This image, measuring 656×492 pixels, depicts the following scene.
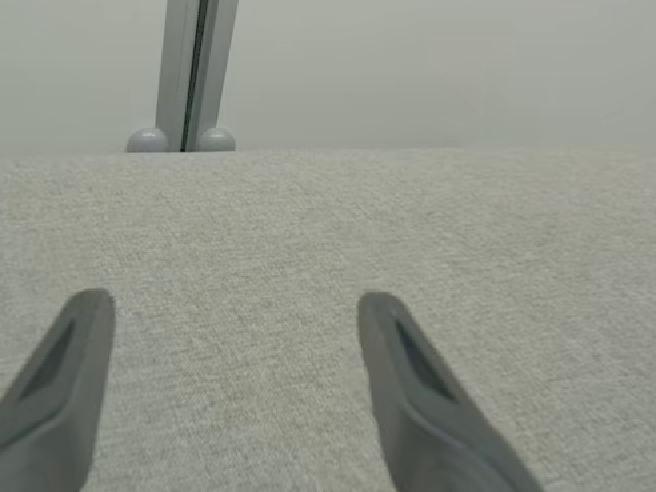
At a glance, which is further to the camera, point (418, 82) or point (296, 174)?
point (418, 82)

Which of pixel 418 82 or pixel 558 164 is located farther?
pixel 418 82

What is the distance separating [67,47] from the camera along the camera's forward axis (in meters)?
0.54

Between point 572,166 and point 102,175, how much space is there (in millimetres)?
291

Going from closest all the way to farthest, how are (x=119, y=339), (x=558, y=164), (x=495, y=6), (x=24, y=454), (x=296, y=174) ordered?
(x=24, y=454)
(x=119, y=339)
(x=296, y=174)
(x=558, y=164)
(x=495, y=6)

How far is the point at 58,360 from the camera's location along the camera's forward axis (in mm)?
85

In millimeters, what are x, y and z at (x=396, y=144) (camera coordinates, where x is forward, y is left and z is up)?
(759, -75, 115)

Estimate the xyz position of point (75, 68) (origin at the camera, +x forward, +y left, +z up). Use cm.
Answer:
(55.1, 22.0, 15.4)

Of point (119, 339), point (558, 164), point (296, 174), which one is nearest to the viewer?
point (119, 339)

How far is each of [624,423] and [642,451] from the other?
1.1 centimetres

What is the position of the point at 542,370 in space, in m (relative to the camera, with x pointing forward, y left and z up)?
(0.225, -0.071, -0.042)

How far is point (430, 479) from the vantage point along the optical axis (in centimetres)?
7.8

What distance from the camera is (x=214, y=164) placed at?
1.079ft

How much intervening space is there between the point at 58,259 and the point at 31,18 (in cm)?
37.7

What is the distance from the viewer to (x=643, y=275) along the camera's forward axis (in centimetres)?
30.3

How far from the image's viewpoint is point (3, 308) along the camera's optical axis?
19.3cm

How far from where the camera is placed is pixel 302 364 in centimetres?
20.0

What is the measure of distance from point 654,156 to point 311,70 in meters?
0.32

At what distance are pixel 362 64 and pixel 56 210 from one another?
48.1cm

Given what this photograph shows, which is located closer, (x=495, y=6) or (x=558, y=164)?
(x=558, y=164)

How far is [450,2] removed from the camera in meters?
0.68

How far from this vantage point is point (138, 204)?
0.27 m
